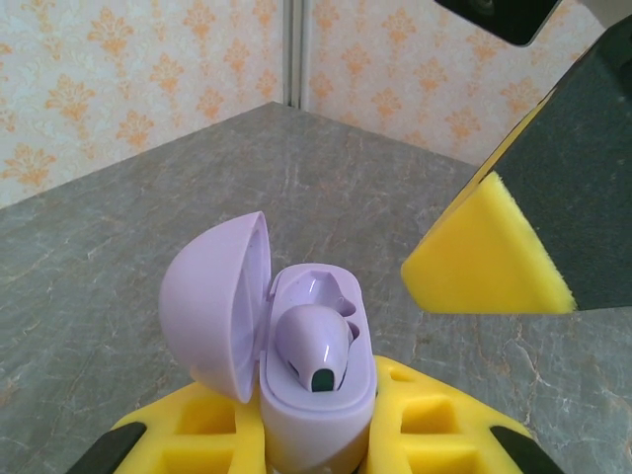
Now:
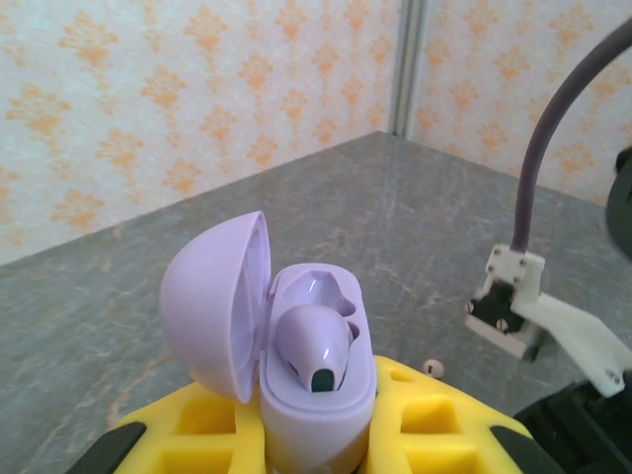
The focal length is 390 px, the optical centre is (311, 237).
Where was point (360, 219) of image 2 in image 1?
[251, 202]
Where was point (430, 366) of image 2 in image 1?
hidden
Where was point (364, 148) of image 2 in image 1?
[257, 121]
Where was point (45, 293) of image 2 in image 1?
out of view
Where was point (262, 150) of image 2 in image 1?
[134, 129]
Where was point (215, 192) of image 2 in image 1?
[79, 182]
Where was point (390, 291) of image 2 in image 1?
hidden
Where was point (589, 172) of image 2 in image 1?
[476, 136]
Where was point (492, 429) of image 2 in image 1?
on the gripper
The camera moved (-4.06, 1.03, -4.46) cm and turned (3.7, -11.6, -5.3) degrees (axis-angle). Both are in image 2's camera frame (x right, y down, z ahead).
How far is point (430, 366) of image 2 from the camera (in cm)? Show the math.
Same point in image 1: hidden, so can't triangulate
Estimated depth ~ 32.7 cm
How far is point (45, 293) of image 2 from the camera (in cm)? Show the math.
Same point in image 1: out of view, so can't triangulate
Estimated depth ~ 41.4 cm
